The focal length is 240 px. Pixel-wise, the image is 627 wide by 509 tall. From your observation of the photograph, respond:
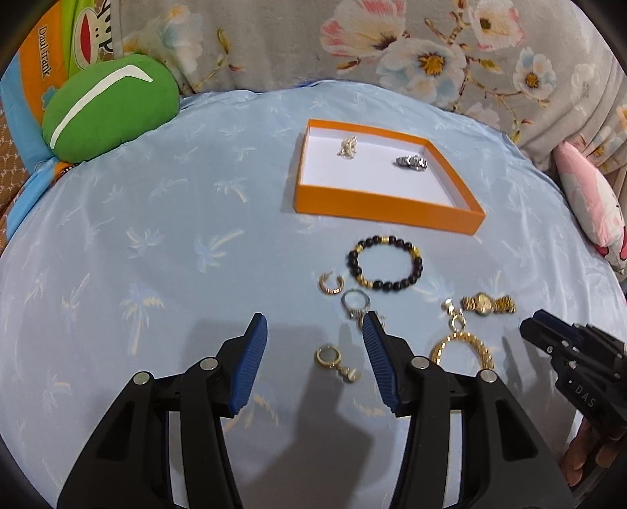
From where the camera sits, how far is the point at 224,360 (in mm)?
80

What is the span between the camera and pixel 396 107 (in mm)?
429

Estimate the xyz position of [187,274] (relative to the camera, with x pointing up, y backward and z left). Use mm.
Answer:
(-16, -171, 99)

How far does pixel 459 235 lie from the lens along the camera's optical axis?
0.23m

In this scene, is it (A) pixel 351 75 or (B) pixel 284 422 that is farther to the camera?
(A) pixel 351 75

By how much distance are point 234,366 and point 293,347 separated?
7.2 cm

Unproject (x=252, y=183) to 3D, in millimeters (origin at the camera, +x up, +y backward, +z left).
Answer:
(81, -259, 69)

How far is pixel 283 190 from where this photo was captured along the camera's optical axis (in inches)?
9.97

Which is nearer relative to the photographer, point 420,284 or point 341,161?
point 420,284

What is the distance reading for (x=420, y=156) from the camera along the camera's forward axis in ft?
1.19

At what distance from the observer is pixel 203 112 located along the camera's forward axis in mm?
380

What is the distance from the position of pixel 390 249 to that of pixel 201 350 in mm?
174

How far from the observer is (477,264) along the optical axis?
209 mm

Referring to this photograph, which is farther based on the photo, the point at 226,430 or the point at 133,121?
the point at 133,121

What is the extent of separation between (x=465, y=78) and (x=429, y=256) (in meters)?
0.54

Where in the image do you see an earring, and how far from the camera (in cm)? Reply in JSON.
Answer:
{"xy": [337, 362], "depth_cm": 13.8}

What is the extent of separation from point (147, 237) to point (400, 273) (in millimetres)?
232

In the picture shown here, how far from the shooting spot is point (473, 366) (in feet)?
0.45
